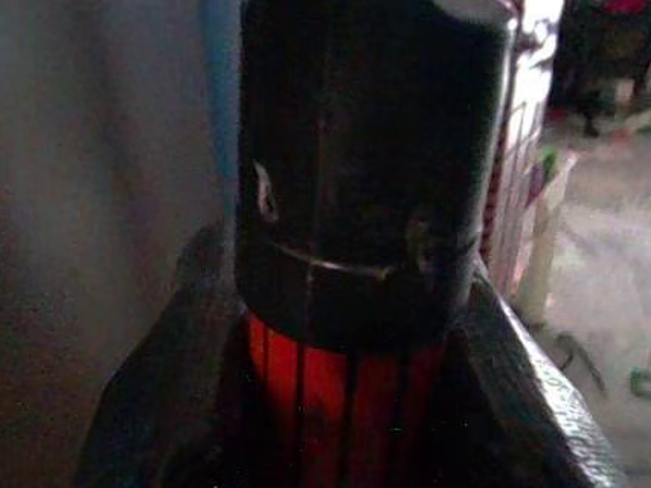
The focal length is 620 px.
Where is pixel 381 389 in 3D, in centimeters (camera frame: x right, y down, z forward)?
(0.5, 1.4, 6.2)

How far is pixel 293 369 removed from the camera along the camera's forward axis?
0.062 meters

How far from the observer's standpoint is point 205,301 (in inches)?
2.62

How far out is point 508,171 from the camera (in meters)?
0.726

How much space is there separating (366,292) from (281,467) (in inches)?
0.96

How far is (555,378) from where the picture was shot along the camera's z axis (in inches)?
2.44

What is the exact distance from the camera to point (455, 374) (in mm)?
64

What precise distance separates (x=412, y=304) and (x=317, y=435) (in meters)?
0.017

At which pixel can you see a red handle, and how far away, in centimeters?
[342, 450], 6.5 centimeters

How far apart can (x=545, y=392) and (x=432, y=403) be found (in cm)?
1.2

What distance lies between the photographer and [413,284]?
0.192ft

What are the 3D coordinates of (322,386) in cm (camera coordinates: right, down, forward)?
(0.0, 1.4, 6.1)

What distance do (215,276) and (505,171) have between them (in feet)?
2.257

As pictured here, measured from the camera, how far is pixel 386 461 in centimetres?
6.7

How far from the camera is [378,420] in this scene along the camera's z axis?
64 millimetres
